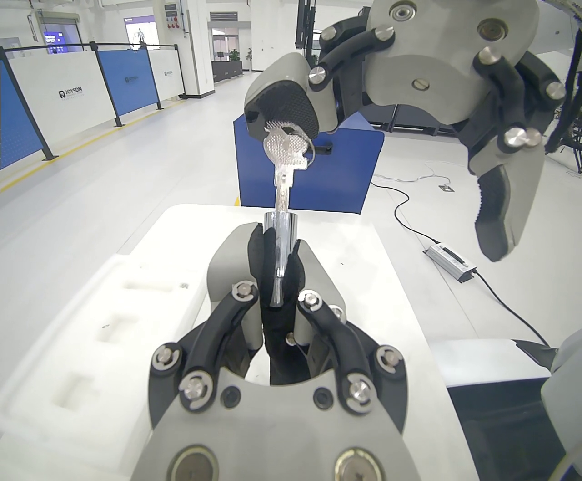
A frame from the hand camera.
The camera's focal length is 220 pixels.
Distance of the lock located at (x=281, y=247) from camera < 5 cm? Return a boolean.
false
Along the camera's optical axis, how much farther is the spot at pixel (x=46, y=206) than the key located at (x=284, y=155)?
157.7 cm
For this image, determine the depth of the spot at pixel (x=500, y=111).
8.2 cm
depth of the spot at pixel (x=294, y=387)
6.2 cm
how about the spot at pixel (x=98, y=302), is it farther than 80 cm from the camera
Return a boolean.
false
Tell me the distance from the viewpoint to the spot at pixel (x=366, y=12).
9.6 cm
